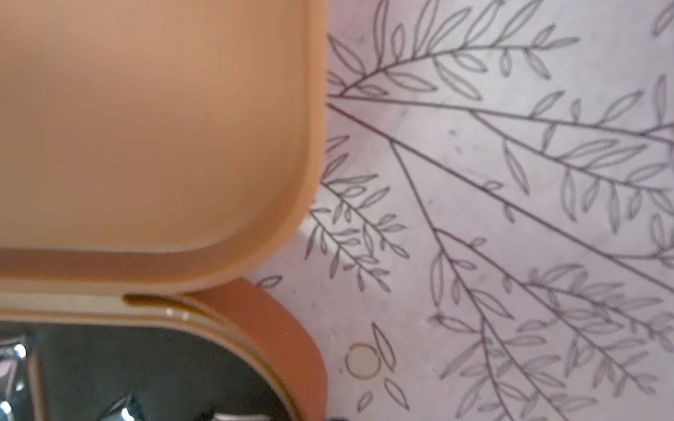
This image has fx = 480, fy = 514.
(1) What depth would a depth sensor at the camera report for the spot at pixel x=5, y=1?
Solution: 6.7 cm
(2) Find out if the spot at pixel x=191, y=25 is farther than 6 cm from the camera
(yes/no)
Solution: yes
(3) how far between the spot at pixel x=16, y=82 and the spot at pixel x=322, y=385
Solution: 7.7 cm
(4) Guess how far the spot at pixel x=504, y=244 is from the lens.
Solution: 9.7 cm
